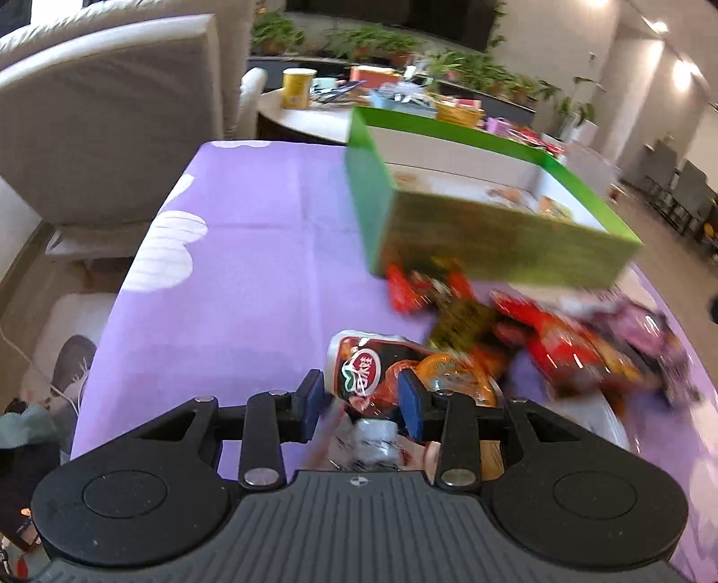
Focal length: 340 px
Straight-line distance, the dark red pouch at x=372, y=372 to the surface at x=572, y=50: 142.1 inches.
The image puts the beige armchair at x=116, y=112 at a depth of 14.4 inches.
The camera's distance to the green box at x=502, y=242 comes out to 8.9 inches.
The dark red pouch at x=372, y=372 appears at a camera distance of 5.7 inches.
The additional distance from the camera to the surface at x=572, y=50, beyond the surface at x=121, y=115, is 63.3 inches.
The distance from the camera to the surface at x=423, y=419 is 3.8 inches.
